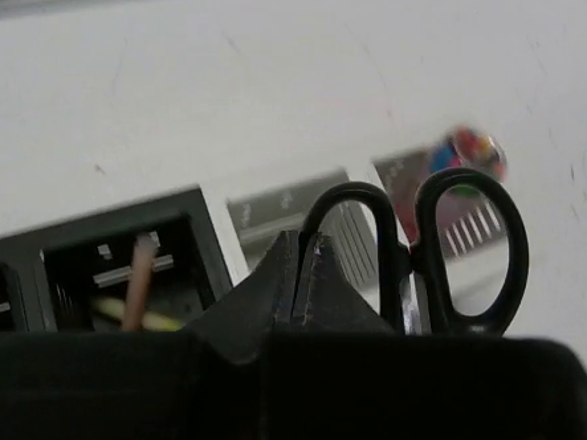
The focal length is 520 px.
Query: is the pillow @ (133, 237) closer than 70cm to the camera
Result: This photo doesn't show any pillow.
Query: Range to the surface at (211, 61)?
Result: 48.4cm
Query: i need the depth for the surface at (534, 151)
Result: 50.0cm
Query: What's the depth of the light grey container @ (259, 212) in this frame?
Result: 31.8cm
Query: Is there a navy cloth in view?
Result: No
